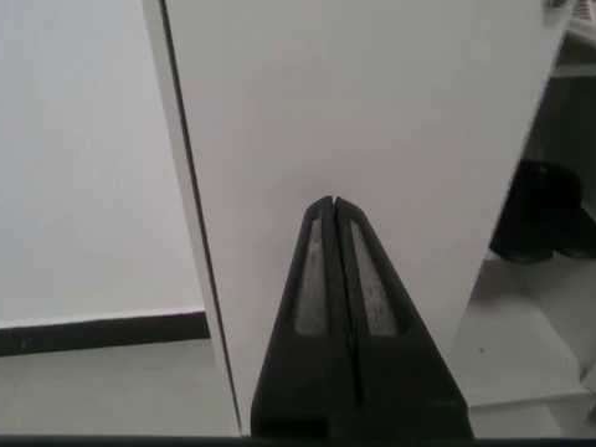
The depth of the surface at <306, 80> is 21 centimeters.
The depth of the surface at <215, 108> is 21 centimeters.
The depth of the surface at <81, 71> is 43 centimeters.
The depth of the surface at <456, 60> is 22 centimeters.
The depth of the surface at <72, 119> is 46 centimeters.
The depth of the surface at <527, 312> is 58 centimeters.
